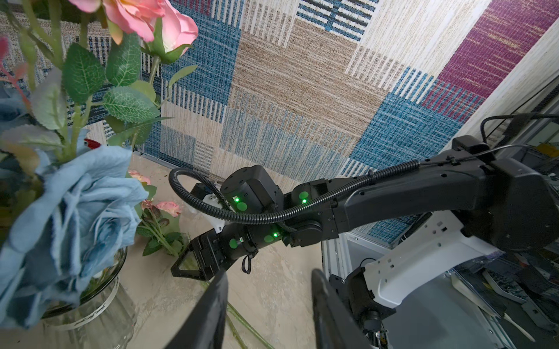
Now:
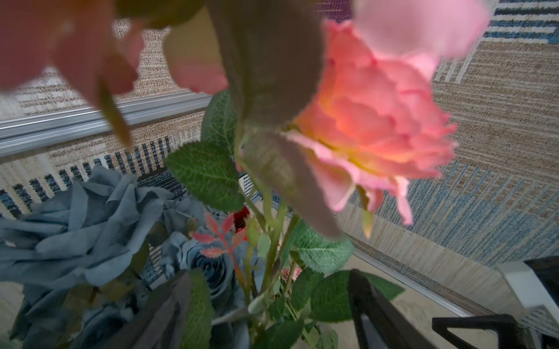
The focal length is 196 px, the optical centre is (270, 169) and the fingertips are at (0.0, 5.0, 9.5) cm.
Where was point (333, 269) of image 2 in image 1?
[139, 121]
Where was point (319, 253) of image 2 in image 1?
[127, 108]
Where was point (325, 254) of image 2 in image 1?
[131, 109]
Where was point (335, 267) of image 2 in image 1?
[141, 119]
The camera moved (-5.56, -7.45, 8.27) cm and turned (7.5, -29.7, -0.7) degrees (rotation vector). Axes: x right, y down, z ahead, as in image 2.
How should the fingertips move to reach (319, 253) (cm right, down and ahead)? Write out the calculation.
Match in image 1: (127, 108)
Lens distortion: small, but non-square pixels can throw off triangulation
Estimated depth ≈ 12.7 cm
Right of the camera ≈ 3.2 cm
Down from the camera ≈ 5.1 cm
From the fingertips = (right, down, depth) - fingertips = (3.2, 5.1, 12.7) - (0.0, 5.0, 9.5) = (3.2, 0.1, 3.2) cm
Between the fingers? no
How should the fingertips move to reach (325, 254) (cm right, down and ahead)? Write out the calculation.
Match in image 1: (131, 109)
Lens distortion: small, but non-square pixels can throw off triangulation
Estimated depth ≈ 12.7 cm
Right of the camera ≈ 3.6 cm
Down from the camera ≈ 5.2 cm
From the fingertips = (right, down, depth) - fingertips = (3.6, 5.2, 12.7) - (0.0, 5.0, 9.5) = (3.6, 0.2, 3.2) cm
Between the fingers? no
